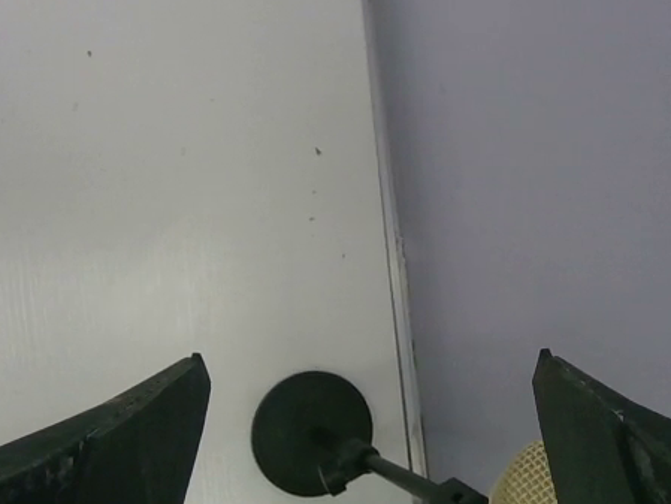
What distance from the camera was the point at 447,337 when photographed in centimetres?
58.2

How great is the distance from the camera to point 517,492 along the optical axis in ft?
0.61

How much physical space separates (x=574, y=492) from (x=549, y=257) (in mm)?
363

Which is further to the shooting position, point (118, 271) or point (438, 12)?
point (438, 12)

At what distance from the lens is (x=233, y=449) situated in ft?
1.72

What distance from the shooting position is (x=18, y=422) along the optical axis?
0.47m

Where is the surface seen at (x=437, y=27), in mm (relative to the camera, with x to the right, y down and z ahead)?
(100, -218, 577)

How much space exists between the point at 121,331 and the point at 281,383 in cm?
14.5

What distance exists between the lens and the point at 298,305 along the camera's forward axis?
564mm

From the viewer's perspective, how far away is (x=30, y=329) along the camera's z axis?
0.49 m

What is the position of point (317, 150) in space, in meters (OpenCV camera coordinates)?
(-0.016, -0.100, 0.595)

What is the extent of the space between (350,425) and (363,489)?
0.232 feet

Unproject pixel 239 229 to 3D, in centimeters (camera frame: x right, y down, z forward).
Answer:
(-8.7, -2.0, 55.6)

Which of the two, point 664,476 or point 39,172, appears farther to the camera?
point 39,172

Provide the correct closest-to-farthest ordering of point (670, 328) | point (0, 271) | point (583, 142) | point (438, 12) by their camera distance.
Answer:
point (670, 328) < point (583, 142) < point (0, 271) < point (438, 12)

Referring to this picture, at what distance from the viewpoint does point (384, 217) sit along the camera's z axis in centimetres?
61.3

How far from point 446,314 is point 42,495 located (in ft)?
1.73

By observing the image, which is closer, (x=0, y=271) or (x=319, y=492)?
(x=0, y=271)

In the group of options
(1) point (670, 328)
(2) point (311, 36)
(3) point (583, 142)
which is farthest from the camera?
(2) point (311, 36)

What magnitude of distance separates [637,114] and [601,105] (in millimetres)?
31

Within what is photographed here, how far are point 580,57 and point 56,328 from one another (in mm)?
453

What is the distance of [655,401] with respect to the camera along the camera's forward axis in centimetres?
36.6

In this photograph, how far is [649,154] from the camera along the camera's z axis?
1.176ft
